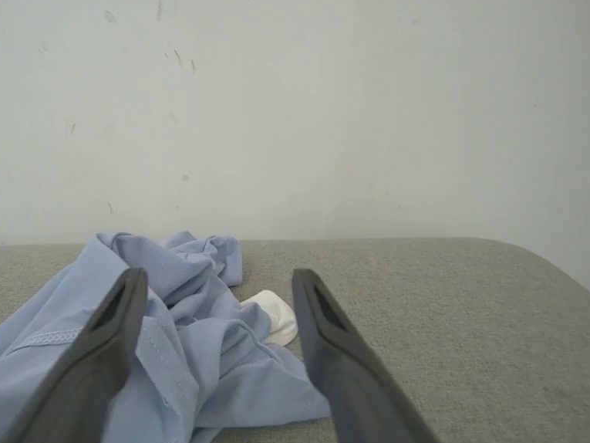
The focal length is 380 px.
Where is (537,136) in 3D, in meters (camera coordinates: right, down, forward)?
(0.316, -0.112, 0.565)

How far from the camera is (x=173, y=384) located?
170mm

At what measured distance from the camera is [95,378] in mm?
68

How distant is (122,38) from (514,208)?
59.0 cm

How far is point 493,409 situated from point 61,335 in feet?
0.873

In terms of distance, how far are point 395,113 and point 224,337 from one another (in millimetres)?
418

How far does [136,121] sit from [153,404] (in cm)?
41.9

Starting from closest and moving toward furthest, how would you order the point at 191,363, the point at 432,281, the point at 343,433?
the point at 343,433, the point at 191,363, the point at 432,281

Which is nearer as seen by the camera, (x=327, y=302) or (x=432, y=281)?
(x=327, y=302)

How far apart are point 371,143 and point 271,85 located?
158mm

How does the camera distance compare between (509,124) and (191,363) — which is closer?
(191,363)

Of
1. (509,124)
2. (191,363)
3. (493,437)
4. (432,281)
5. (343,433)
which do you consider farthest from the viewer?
(509,124)

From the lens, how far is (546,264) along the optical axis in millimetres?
470

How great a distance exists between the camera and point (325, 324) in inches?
3.48

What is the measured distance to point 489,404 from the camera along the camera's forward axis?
0.872 feet

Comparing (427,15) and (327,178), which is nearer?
(427,15)

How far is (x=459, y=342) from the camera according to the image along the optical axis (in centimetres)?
31.8

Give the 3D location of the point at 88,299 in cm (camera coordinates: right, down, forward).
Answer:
(-12.0, 4.6, 20.4)

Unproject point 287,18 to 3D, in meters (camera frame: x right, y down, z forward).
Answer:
(-0.010, -0.241, 0.462)

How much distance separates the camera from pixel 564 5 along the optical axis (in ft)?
1.616

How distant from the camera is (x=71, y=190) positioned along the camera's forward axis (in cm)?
53.0

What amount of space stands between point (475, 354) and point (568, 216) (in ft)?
1.399

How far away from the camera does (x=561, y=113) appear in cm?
55.4
